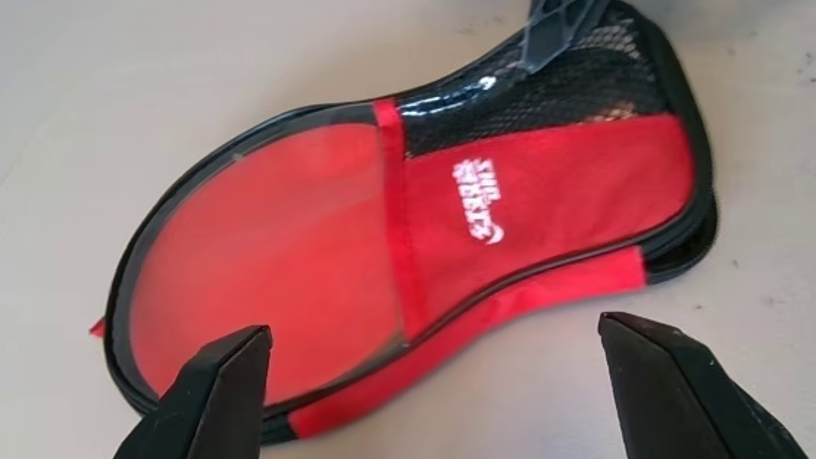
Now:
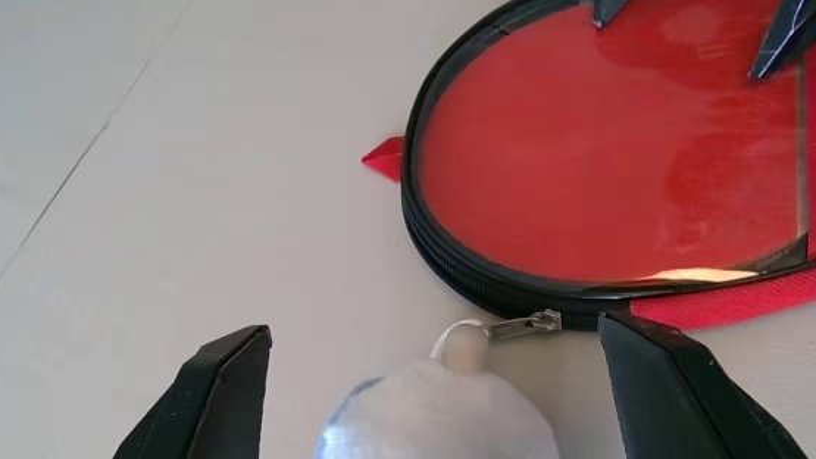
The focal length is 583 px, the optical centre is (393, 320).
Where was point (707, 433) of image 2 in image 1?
on the gripper
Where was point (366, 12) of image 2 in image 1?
[205, 146]
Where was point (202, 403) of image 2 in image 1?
on the gripper
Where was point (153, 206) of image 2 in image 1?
out of view
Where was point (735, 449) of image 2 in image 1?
on the gripper
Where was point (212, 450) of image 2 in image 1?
on the gripper
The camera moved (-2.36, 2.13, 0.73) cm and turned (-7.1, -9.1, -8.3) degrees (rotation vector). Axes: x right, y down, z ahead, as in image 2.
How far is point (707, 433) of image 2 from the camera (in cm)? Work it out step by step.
In image 1: it moves with the camera, so can't triangulate
Estimated depth ~ 8.3 cm
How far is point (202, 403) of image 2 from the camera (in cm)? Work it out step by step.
In image 1: it moves with the camera, so can't triangulate
Estimated depth ~ 9.2 cm
